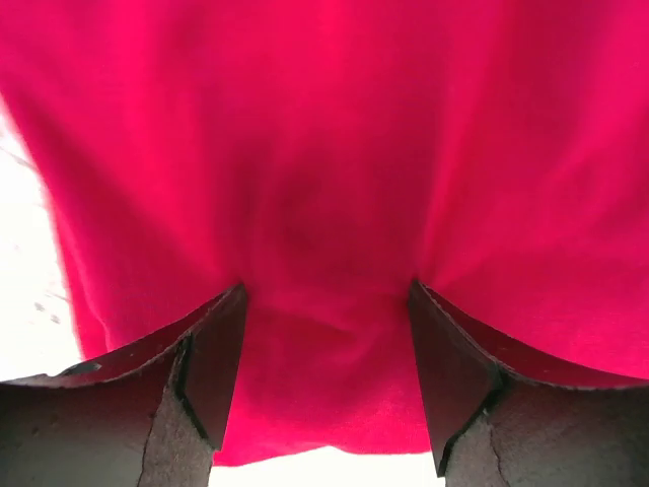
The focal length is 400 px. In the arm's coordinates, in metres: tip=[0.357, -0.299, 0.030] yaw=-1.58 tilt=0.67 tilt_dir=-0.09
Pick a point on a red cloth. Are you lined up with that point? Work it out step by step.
Red cloth: at (320, 152)
Where the gripper would land if lowered straight down: (325, 294)
Error right in the picture ≈ -0.001 m
Error up in the picture ≈ 0.051 m
Picture right, in the arm's axes = (cos(yaw), sin(yaw)) = (cos(-1.58), sin(-1.58)) = (-0.009, -1.000)
Picture up, in the arm's axes = (-sin(yaw), cos(yaw)) = (1.000, -0.009)
Move = error right × picture right + error up × picture up = -0.001 × (-0.009, -1.000) + 0.051 × (1.000, -0.009) = (0.051, 0.001) m
Goal = tip + move = (0.357, -0.299) + (0.051, 0.001) = (0.408, -0.298) m
Length of the move = √(0.051² + 0.001²) = 0.051 m
Lined up (within 0.02 m)? 0.051 ≥ 0.02, so no
